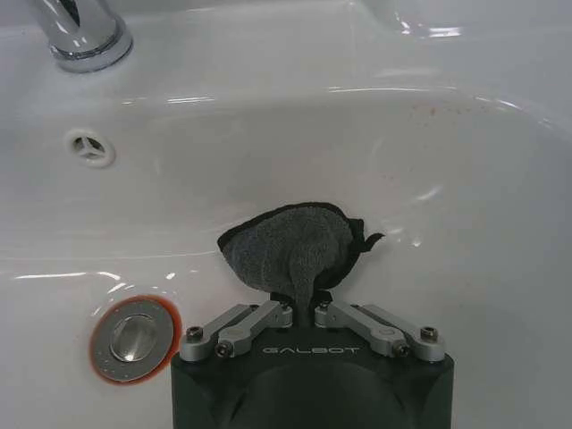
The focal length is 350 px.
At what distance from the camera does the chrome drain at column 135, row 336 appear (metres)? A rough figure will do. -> 0.25 metres, roughly.
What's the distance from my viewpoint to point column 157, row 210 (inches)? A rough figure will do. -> Somewhere near 10 inches.
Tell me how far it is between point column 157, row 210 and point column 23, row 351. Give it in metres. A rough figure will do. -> Roughly 0.14 metres.
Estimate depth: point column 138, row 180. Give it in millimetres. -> I'd say 226 millimetres.
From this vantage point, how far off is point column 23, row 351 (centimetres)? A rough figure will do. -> It's 25 centimetres away.
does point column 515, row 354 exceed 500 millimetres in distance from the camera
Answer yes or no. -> No.
